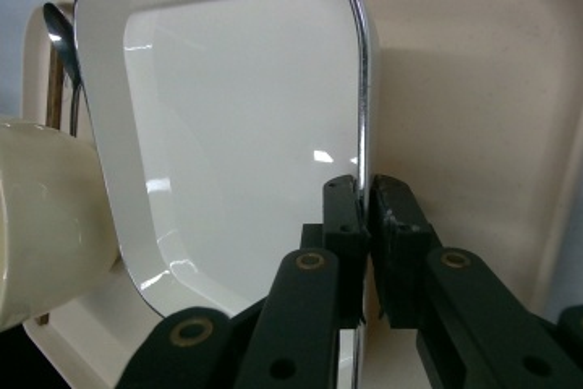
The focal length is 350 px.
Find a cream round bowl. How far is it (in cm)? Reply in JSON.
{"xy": [59, 239], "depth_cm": 17.1}
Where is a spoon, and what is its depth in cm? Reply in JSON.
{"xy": [60, 29], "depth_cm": 22.9}
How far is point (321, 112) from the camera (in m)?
0.109
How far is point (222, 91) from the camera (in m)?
0.137
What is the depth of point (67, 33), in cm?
23.0
